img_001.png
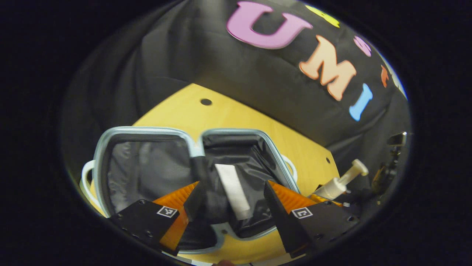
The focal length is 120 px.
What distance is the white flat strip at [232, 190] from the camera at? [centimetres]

24.4

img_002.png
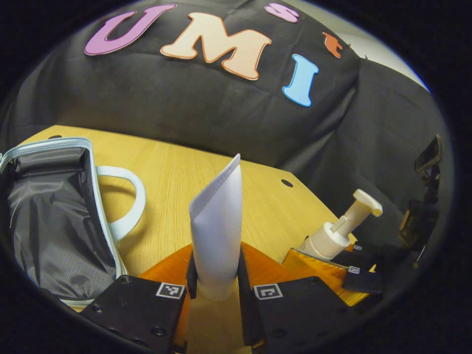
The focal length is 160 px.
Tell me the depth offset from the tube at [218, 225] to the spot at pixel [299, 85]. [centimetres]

41.4

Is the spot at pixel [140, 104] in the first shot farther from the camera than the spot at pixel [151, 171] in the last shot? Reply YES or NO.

YES

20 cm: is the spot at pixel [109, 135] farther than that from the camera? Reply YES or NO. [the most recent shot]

YES

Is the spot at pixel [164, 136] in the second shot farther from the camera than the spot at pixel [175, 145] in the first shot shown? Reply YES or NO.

YES

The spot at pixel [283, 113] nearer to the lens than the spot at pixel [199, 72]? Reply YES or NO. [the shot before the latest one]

NO

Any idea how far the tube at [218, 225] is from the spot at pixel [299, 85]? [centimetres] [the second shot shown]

66.1

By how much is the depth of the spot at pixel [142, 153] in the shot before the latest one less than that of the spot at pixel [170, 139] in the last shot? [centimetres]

30.3

